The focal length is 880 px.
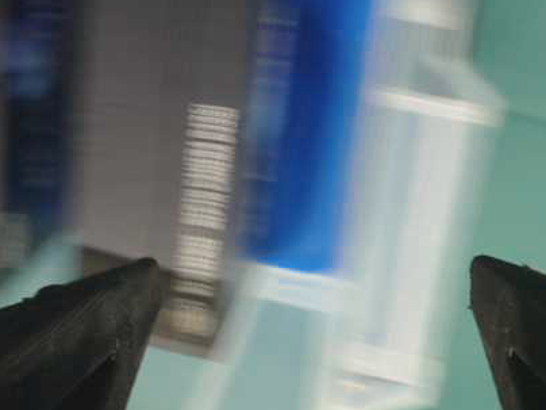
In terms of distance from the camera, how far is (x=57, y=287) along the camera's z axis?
0.135m

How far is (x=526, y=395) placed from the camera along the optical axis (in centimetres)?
13.1

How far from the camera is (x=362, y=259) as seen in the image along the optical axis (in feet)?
1.200

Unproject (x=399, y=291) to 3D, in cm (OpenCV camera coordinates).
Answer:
(3.2, 2.2, 22.3)

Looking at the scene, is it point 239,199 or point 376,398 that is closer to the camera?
point 376,398

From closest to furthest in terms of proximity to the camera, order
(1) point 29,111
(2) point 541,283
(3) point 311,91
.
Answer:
(2) point 541,283 → (1) point 29,111 → (3) point 311,91

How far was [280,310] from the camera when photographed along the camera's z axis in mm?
369

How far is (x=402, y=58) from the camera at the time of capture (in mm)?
201

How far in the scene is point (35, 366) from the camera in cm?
11.1

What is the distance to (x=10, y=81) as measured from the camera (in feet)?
0.904

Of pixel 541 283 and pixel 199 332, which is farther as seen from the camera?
pixel 199 332

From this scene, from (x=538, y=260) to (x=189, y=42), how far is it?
199mm

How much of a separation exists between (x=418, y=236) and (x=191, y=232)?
82mm

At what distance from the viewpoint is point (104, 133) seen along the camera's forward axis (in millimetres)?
266

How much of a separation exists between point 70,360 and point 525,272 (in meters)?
0.070

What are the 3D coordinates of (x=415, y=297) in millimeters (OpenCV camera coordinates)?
(36, 24, 223)

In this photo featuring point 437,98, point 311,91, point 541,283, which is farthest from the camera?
point 311,91

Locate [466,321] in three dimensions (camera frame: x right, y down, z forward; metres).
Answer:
(0.087, 0.052, 0.391)

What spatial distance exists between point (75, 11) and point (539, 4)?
0.180 m

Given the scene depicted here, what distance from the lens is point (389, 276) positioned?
0.731 feet

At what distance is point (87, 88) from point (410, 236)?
108 mm

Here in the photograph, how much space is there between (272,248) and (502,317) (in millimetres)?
220

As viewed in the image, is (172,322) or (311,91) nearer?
(172,322)
